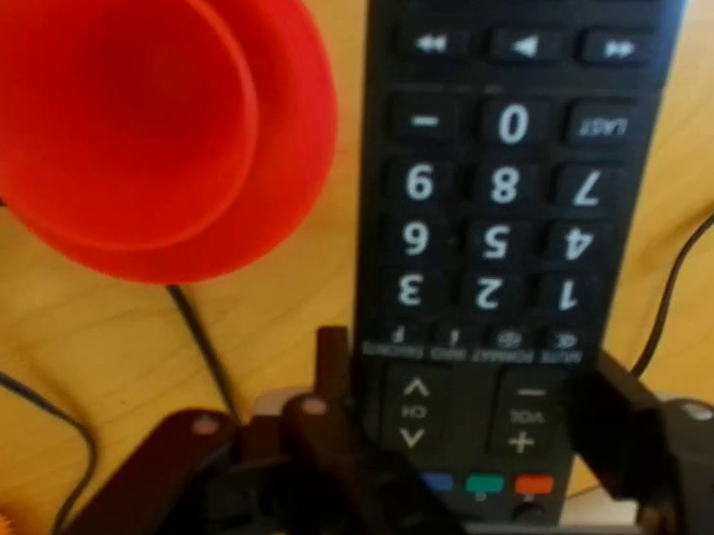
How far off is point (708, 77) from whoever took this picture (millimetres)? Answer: 292 millimetres
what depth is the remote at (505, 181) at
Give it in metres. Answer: 0.127 metres
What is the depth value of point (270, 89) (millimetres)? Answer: 188 millimetres
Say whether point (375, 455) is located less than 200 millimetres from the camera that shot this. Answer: yes
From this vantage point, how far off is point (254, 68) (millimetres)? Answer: 187 millimetres
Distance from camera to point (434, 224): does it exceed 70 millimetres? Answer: yes
